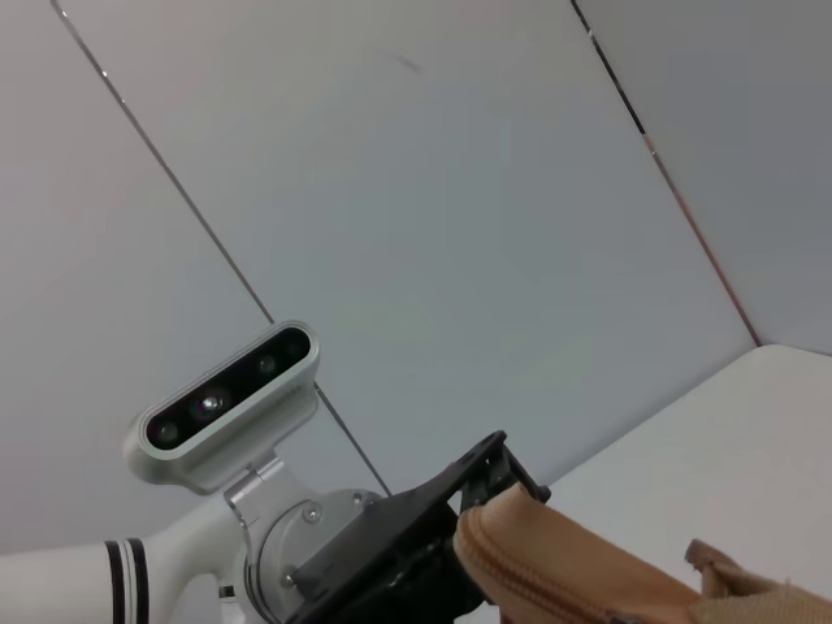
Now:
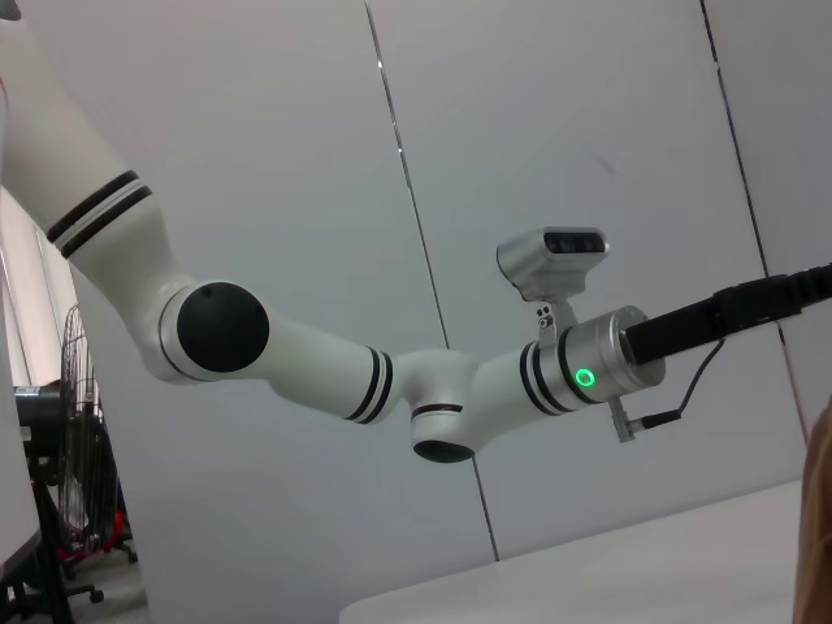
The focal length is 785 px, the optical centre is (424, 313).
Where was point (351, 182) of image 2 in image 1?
[90, 196]
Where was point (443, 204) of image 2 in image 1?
[220, 183]
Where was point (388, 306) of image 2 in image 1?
[198, 331]
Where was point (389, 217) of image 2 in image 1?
[157, 223]
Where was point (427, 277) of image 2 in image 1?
[233, 280]
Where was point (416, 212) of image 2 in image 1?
[189, 205]
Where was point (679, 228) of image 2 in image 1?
[519, 111]
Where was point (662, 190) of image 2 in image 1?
[484, 70]
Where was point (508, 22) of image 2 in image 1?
out of view
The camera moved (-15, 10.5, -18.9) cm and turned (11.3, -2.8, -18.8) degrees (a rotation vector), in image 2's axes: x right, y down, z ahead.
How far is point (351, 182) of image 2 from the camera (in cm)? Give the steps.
Match in image 1: (90, 196)
Lens distortion: small
Corrected for the turn = (90, 196) rotated by (-11.3, 2.8, 18.8) degrees = (169, 259)
Parallax in x = 169 − 351 = -182 px
Pixels from centre = 169 − 424 = -255 px
Depth = (focal length × move right − pixels from centre × move ahead) ÷ parallax = (785 × (-15) − (-255) × (-18.9)) ÷ (-182) = (-11775 − 4819.5) ÷ (-182) = -16594.5 ÷ (-182) = 91.2 cm
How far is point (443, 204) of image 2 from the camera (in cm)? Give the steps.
Match in image 1: (220, 183)
Lens distortion: small
Corrected for the turn = (220, 183) rotated by (-11.3, 2.8, 18.8) degrees = (290, 286)
Parallax in x = 290 − 443 = -153 px
Pixels from centre = 290 − 424 = -134 px
Depth = (focal length × move right − pixels from centre × move ahead) ÷ parallax = (785 × (-15) − (-134) × (-18.9)) ÷ (-153) = (-11775 − 2532.6) ÷ (-153) = -14307.6 ÷ (-153) = 93.5 cm
